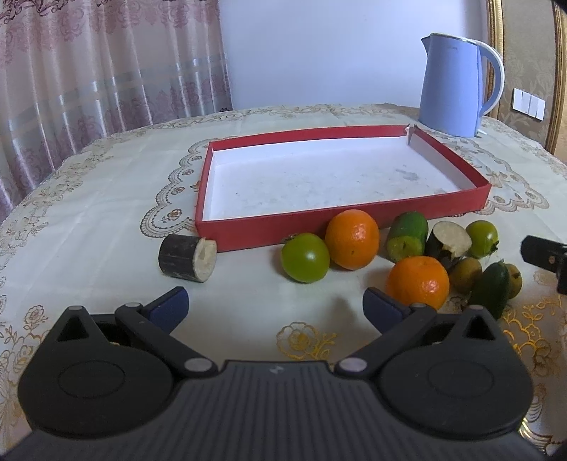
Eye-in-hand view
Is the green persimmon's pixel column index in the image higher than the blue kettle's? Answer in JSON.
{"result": "no"}
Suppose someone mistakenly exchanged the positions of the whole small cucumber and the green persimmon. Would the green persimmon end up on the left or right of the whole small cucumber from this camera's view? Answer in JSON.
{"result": "right"}
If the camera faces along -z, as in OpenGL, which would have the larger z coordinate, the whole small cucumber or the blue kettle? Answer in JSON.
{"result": "the whole small cucumber"}
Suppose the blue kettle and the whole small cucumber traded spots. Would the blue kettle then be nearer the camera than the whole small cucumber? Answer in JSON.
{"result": "yes"}
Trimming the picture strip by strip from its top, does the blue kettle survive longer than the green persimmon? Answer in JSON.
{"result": "no"}
